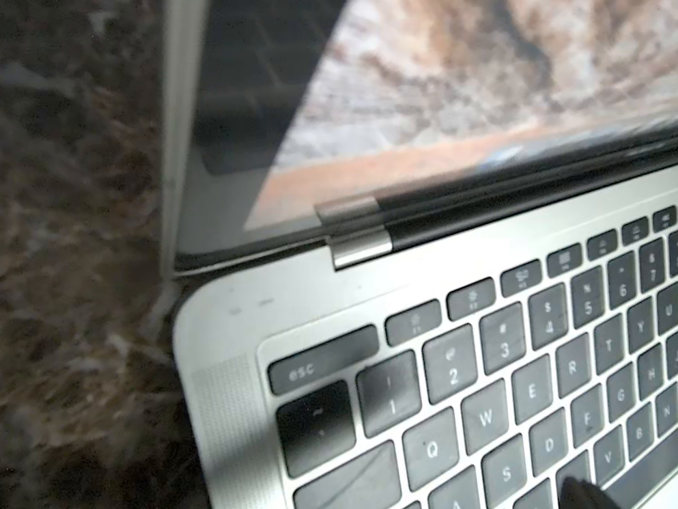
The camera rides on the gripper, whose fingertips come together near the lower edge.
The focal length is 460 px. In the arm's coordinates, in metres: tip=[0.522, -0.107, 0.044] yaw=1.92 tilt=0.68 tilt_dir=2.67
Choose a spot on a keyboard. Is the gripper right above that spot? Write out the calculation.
Keyboard: pixel (582, 367)
Going straight down, the gripper lands at: (357, 473)
Error right in the picture ≈ 0.084 m
Error up in the picture ≈ 0.011 m
Picture right, in the arm's axes = (cos(yaw), sin(yaw)) = (cos(1.92), sin(1.92)) = (-0.342, 0.940)
Picture up, in the arm's axes = (-sin(yaw), cos(yaw)) = (-0.940, -0.342)
Move = error right · picture right + error up · picture up = 0.084 · (-0.342, 0.940) + 0.011 · (-0.940, -0.342) = (-0.039, 0.075) m
New position = tip + move = (0.522, -0.107) + (-0.039, 0.075) = (0.483, -0.032) m
Distance to move = √((-0.039)² + 0.075²) = 0.085 m
Lined up (within 0.02 m)? 0.085 ≥ 0.02, so no
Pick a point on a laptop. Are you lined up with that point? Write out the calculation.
Laptop: pixel (486, 256)
Going straight down, the gripper lands at: (357, 473)
Error right in the picture ≈ 0.041 m
Error up in the picture ≈ 0.047 m
Picture right, in the arm's axes = (cos(yaw), sin(yaw)) = (cos(1.92), sin(1.92)) = (-0.342, 0.940)
Picture up, in the arm's axes = (-sin(yaw), cos(yaw)) = (-0.940, -0.342)
Move = error right · picture right + error up · picture up = 0.041 · (-0.342, 0.940) + 0.047 · (-0.940, -0.342) = (-0.058, 0.022) m
New position = tip + move = (0.522, -0.107) + (-0.058, 0.022) = (0.464, -0.085) m
Distance to move = √((-0.058)² + 0.022²) = 0.062 m
Lined up (within 0.02 m)? 0.062 ≥ 0.02, so no
